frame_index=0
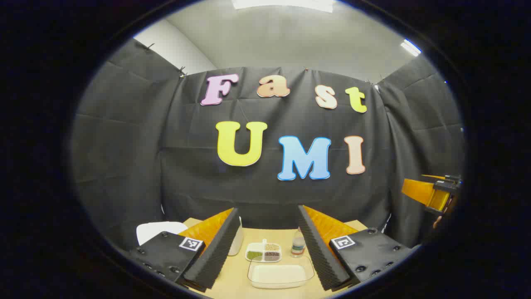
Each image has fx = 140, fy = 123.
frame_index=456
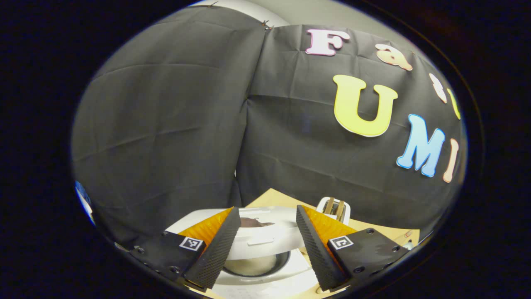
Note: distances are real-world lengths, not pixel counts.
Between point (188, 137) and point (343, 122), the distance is 25.3in.
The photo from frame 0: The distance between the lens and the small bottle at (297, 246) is 15.1in.
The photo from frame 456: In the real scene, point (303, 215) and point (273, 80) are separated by 25.9in, point to point.
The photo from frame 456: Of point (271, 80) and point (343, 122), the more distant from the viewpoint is point (271, 80).
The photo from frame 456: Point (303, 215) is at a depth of 4.5in.
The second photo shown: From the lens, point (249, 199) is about 33.1in away.
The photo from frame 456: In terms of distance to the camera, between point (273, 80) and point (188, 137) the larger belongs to point (273, 80).
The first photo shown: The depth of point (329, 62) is 66.7in.
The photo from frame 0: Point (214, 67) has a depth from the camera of 83.6in.
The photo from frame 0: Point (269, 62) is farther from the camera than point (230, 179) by 46.7in.
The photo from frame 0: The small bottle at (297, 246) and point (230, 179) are 24.0in apart.
